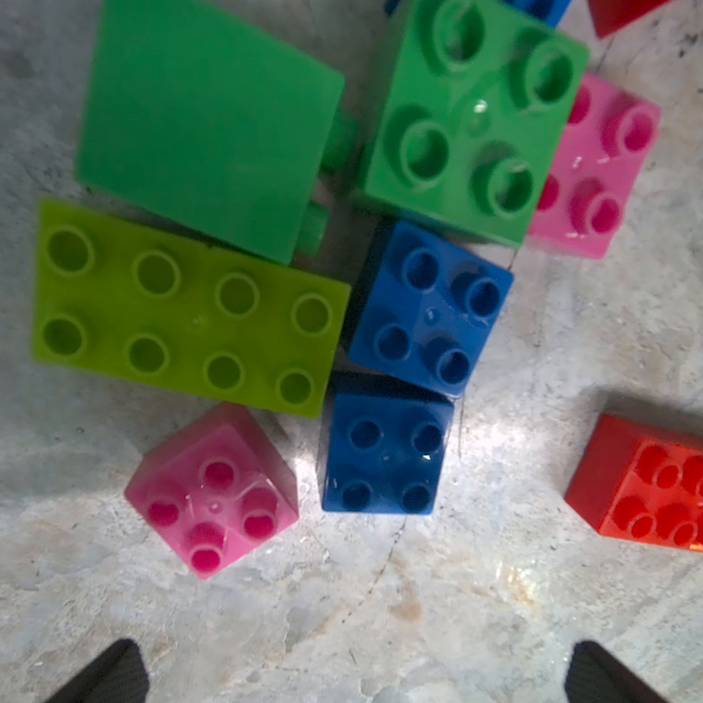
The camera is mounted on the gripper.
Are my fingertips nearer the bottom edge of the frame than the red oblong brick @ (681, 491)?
Yes.
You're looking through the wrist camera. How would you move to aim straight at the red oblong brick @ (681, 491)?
10.3 cm right; 0.0 cm up.
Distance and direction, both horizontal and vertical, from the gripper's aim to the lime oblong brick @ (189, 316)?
3.6 cm left; 6.0 cm up.
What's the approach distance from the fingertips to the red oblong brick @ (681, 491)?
About 5.2 cm.
